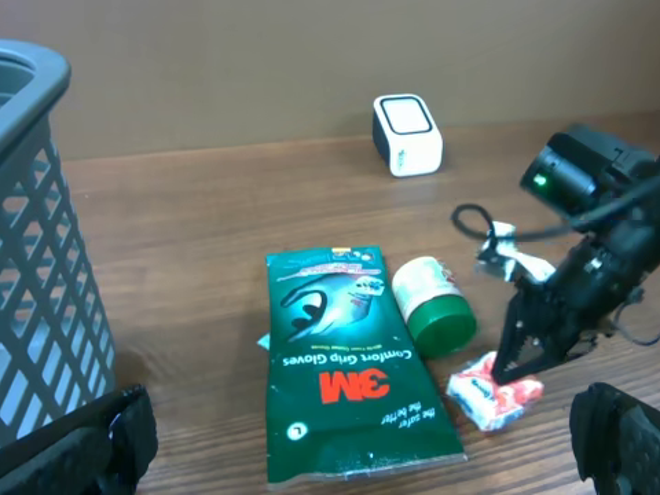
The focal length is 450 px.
In the wrist camera image, what side-to-side and up-down translation aligns the tool tip with the packet seen at (358, 418)?
Options: left 0.9 centimetres, then down 19.3 centimetres | left 0.9 centimetres, then up 19.3 centimetres
Answer: left 0.9 centimetres, then down 19.3 centimetres
how far left-right is the green lid seen at (443, 321) relative to the hand
Options: right 6.8 centimetres | left 6.8 centimetres
Answer: right 6.8 centimetres
Tell me the along-axis distance from the gripper's tips to the packet seen at (358, 418).
Options: 17.7 centimetres | 8.5 centimetres
Answer: 17.7 centimetres
